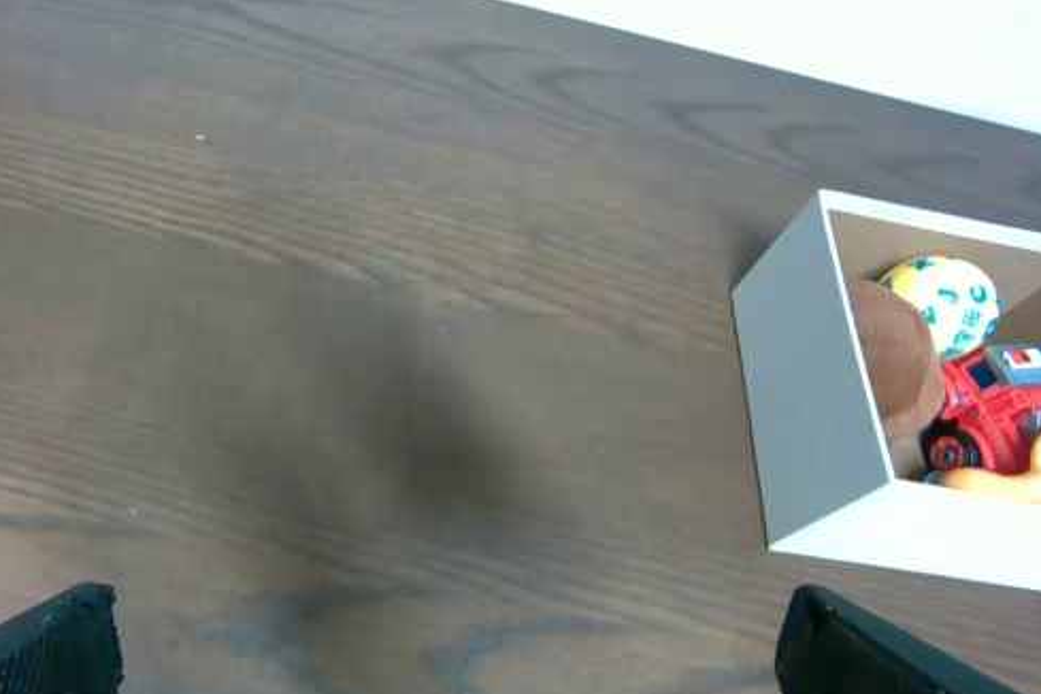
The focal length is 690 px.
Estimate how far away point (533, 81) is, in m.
0.566
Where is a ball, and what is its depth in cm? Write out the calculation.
Pixel: (942, 284)
Endpoints: (917, 258), (984, 341)
Span in pixels = √((984 − 917)² + (341 − 258)²) = 107 px
Physical span ≈ 6.2 cm
Depth = focal length × physical span / span in pixels = 690 × 6.2 / 107 = 40.0 cm
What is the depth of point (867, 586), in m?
0.392
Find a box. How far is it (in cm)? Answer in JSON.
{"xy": [852, 514], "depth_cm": 34.0}
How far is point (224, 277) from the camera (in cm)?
42.2
